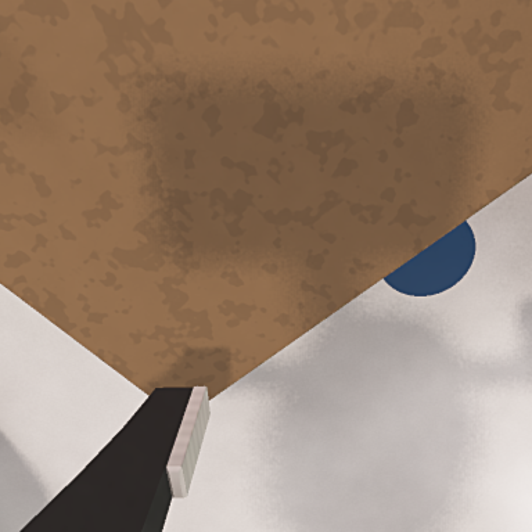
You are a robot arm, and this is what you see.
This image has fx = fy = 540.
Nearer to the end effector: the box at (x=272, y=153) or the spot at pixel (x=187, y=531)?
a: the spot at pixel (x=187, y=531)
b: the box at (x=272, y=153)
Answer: b
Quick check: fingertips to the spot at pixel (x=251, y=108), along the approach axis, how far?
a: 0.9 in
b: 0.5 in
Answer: a
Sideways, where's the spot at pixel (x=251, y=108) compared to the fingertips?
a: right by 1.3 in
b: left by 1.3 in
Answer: b
